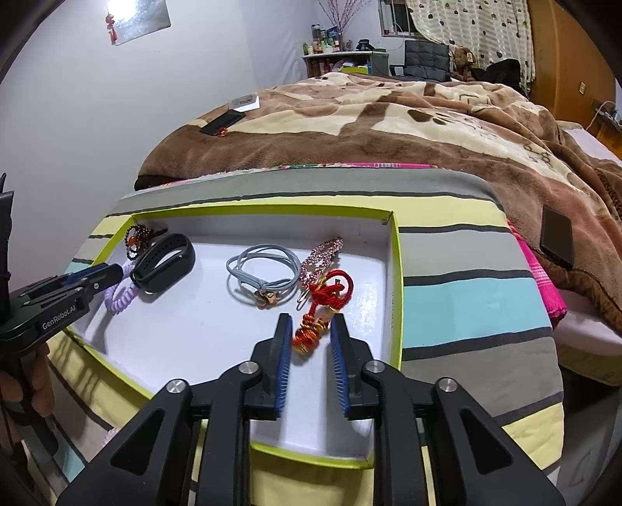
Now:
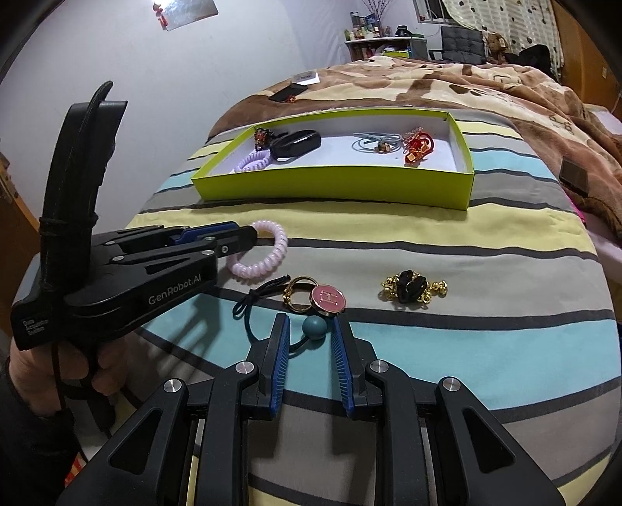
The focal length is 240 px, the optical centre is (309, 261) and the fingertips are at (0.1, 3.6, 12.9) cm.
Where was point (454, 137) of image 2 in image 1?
[391, 261]
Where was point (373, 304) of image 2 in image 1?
out of view
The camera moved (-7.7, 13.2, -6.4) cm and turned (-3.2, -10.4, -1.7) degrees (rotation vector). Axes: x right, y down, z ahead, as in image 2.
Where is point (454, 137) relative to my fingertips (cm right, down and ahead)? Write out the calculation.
Same point in image 1: (391, 261)
Lens distortion: too large to triangulate
Depth ≈ 19.4 cm
Right of the camera ≈ 15.3 cm
Down from the camera ≈ -13.0 cm
Offset = (right, down, depth) - fingertips = (15.3, -13.0, 19.4) - (0.1, 3.6, 12.9) = (15.2, -16.6, 6.5) cm
Would closing now pinch that exact spot? no
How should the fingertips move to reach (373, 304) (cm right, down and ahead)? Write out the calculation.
Same point in image 1: out of view, so can't triangulate
Depth ≈ 12.9 cm
Right of the camera ≈ 3.6 cm
Down from the camera ≈ 2.4 cm
Offset = (right, down, depth) - fingertips = (3.6, 2.4, 12.9) - (0.1, 3.6, 12.9) = (3.5, -1.2, 0.0) cm
Would closing now pinch that exact spot? maybe
